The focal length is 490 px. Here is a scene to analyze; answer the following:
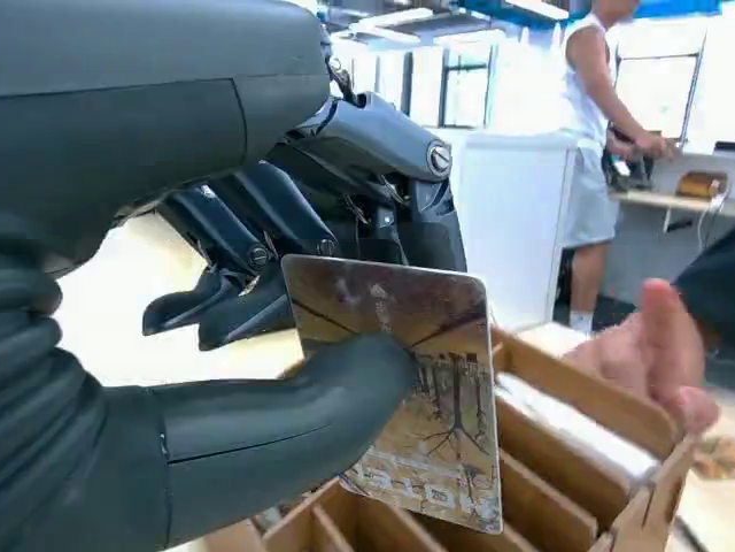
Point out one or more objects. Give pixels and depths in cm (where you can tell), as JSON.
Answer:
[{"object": "box", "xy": [605, 454], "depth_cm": 19.6}, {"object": "brown patterned card", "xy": [418, 395]}]

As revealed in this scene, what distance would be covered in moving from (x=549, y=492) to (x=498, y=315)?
1.279ft

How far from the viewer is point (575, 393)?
0.226 metres

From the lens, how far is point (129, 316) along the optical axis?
25.58 inches

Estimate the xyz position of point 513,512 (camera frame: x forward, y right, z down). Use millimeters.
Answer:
(202, 62, 100)

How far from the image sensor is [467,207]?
0.497 metres

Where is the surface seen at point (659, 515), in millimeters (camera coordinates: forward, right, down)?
(191, 121, 99)

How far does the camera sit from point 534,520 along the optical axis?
193 millimetres

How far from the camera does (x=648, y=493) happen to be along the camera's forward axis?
6.85 inches

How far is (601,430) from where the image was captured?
0.209 metres

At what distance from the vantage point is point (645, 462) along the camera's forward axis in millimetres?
190

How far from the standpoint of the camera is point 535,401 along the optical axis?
0.765ft
